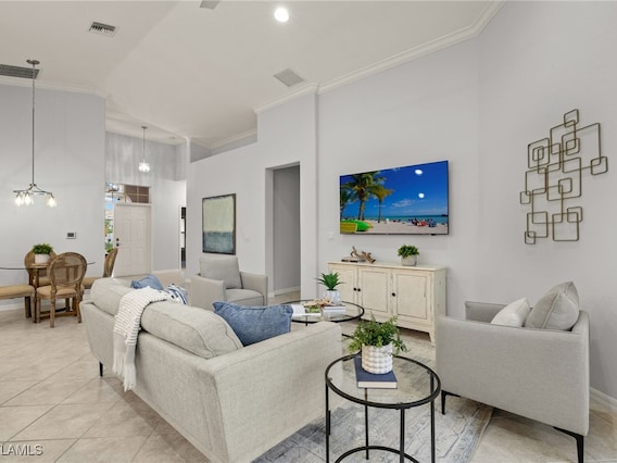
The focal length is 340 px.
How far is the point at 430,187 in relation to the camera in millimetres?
4093

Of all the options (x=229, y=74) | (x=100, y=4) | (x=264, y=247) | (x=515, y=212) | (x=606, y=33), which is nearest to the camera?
(x=606, y=33)

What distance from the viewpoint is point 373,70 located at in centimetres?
469

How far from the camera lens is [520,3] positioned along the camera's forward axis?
305 cm

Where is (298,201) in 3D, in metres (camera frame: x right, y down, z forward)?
(-0.21, -0.62, 7.03)

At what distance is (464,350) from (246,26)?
4104mm

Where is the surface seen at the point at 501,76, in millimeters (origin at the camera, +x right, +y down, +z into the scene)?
(1937, -1553, 3365)

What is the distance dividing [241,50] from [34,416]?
173 inches

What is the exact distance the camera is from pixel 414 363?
1.83 meters

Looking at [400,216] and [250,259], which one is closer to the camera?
[400,216]

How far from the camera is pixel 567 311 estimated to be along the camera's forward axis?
1.89 metres

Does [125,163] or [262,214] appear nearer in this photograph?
[262,214]

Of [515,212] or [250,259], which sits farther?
[250,259]

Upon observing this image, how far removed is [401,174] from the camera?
4.36 m

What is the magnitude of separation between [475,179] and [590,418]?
95.4 inches

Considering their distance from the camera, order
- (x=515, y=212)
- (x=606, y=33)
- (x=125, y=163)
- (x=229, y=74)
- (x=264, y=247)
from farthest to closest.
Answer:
1. (x=125, y=163)
2. (x=264, y=247)
3. (x=229, y=74)
4. (x=515, y=212)
5. (x=606, y=33)

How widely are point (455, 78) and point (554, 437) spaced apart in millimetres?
3612

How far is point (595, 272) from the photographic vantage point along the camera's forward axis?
2.36 m

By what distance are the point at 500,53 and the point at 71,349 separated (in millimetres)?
5338

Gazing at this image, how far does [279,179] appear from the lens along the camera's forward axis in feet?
21.6

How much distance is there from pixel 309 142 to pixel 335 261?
1.98 meters

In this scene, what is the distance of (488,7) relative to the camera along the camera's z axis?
3422 millimetres

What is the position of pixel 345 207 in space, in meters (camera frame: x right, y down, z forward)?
(0.55, -0.36, 4.97)
